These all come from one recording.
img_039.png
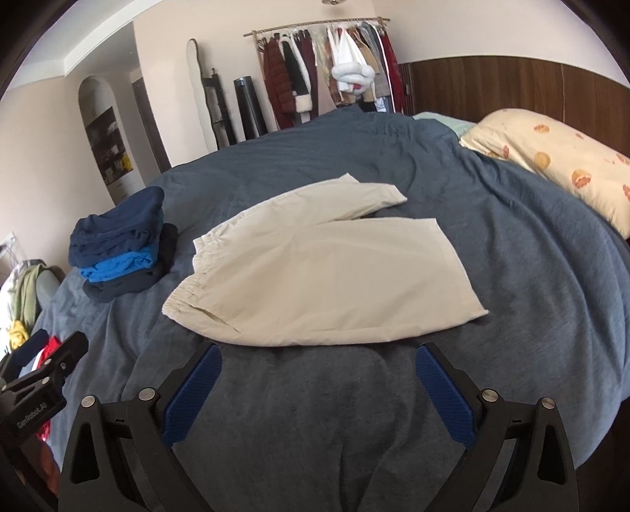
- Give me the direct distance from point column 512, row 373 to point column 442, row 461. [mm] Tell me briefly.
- I get 93 millimetres.
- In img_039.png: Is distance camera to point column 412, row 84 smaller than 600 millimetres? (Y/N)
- N
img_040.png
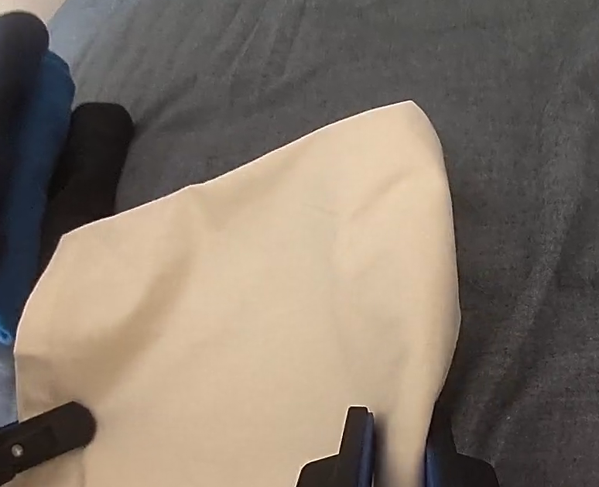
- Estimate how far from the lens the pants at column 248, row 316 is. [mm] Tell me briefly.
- 165 millimetres, roughly.
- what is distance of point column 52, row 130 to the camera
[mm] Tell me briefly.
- Somewhere near 271 millimetres.
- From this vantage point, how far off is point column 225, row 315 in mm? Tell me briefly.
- I'd estimate 170 millimetres.
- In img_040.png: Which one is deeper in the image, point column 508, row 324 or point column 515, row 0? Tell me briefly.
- That would be point column 515, row 0.
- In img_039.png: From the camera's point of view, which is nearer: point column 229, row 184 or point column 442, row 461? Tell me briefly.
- Pretty sure it's point column 442, row 461.
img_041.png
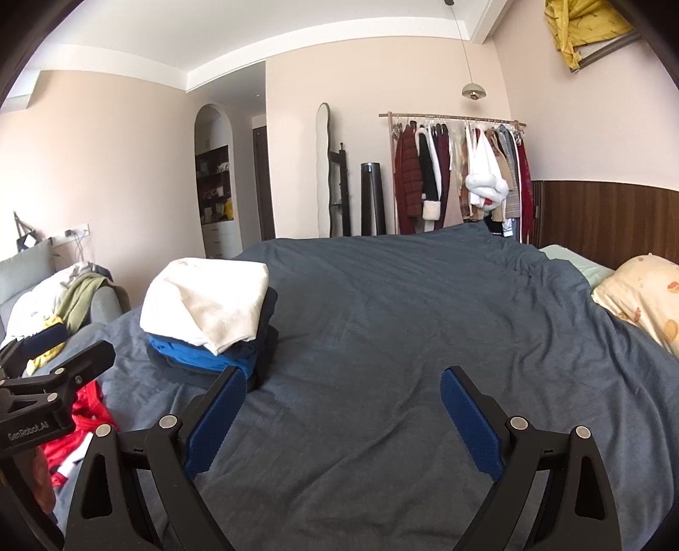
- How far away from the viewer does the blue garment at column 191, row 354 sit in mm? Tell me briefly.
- Estimated at 389 millimetres.
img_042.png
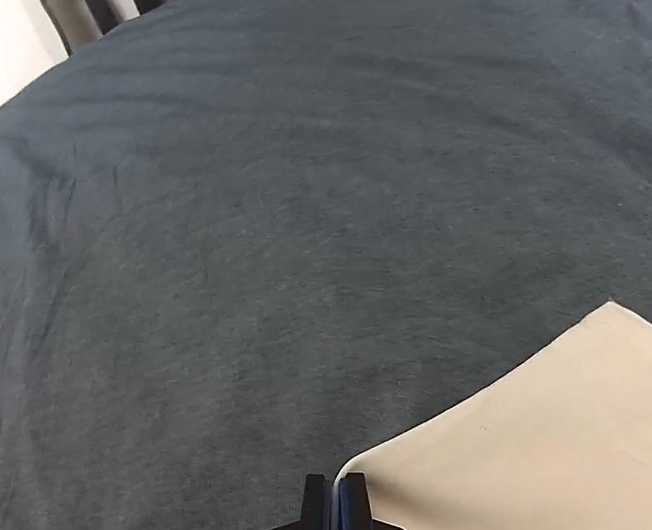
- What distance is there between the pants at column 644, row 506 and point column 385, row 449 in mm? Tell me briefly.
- I'd say 83 millimetres.
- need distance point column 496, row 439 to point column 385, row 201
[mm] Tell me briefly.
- Roughly 128 millimetres in a straight line.
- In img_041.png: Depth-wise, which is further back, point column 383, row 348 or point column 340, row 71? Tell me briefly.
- Point column 340, row 71 is the more distant one.
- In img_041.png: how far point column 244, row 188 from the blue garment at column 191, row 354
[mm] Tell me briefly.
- Around 3506 millimetres, point to point.
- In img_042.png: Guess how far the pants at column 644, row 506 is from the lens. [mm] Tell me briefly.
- Looks like 101 millimetres.
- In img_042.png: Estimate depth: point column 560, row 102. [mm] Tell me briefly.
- It's 252 millimetres away.
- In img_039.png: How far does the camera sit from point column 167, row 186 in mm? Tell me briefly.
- Somewhere near 983 millimetres.
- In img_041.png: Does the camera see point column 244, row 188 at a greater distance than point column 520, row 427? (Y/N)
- Y
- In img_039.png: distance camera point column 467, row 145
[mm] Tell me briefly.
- Looks like 583 millimetres.
